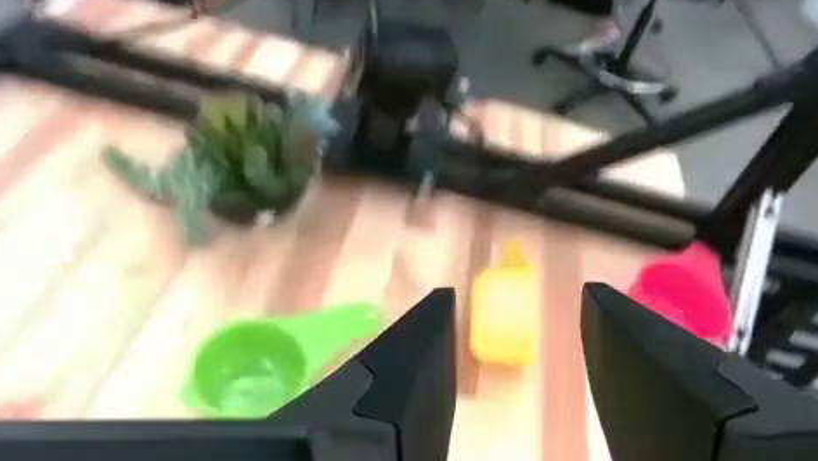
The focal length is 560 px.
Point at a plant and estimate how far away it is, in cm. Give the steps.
Location: (240, 172)
Edge pixels: (203, 105), (255, 214)
Span in the image = √((255 − 203)² + (214 − 105)²) = 121 px
True span ≈ 9.2 cm
Depth = focal length × true span ÷ span in the image = 560 × 9.2 ÷ 121 = 42.6 cm
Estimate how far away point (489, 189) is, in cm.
57.9
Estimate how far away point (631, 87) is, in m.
2.372
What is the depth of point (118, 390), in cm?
36.2
